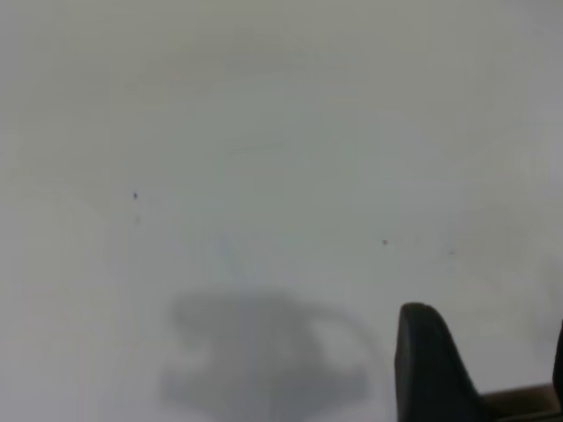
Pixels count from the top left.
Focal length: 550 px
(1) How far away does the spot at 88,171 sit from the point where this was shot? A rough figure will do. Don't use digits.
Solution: nineteen inches
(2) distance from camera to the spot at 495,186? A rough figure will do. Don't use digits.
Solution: eighteen inches
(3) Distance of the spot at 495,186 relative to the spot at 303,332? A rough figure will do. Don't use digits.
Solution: eight inches
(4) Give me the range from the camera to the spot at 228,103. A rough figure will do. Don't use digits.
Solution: nineteen inches
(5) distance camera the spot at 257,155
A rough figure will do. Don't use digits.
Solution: nineteen inches
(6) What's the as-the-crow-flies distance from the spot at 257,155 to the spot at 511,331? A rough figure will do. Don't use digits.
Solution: ten inches
